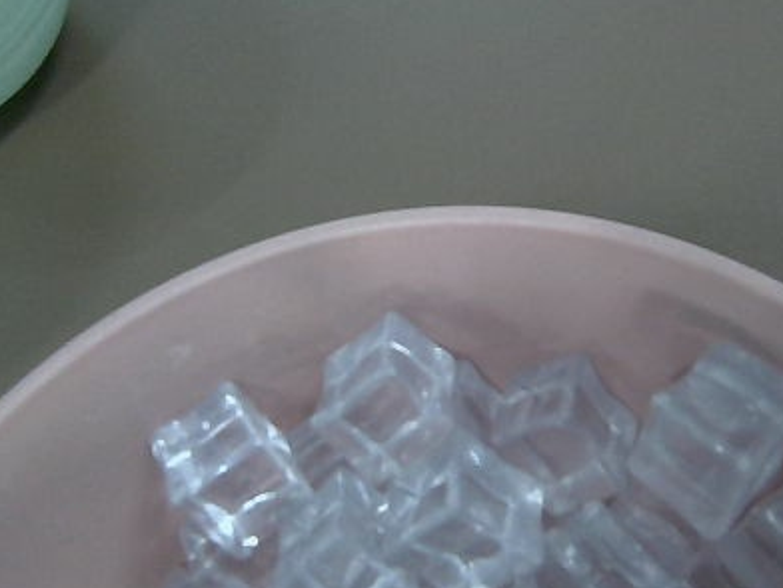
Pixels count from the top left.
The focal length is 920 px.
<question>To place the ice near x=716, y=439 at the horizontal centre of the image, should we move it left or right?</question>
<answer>Left.</answer>
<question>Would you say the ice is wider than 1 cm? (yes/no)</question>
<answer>Yes.</answer>
